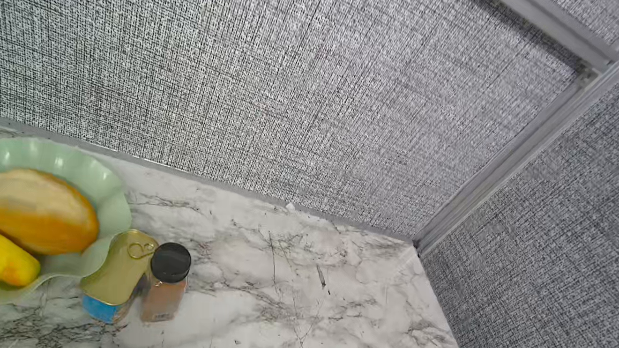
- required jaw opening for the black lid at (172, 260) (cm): 4.2
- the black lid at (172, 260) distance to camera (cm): 34.5
